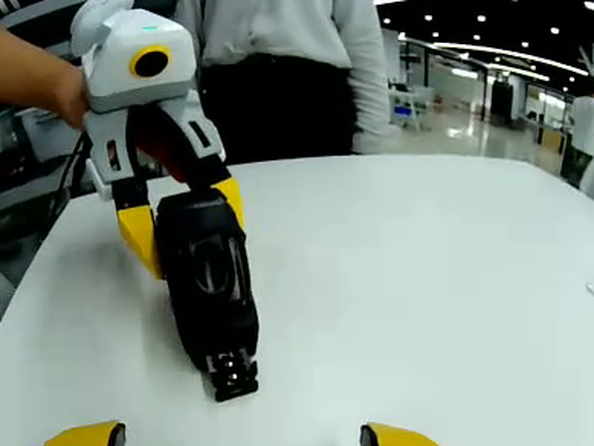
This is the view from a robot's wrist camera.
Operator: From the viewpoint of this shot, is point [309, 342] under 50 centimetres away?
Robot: Yes.
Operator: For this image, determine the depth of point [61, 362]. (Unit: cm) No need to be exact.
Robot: Depth: 16 centimetres.
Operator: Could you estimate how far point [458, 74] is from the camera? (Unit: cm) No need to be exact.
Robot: That's 488 centimetres.
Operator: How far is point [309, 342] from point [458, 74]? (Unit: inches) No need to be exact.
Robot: That's roughly 245 inches.
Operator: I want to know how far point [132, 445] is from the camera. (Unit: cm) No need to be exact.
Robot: 12 centimetres.
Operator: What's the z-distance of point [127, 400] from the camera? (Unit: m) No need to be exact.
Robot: 0.14 metres.
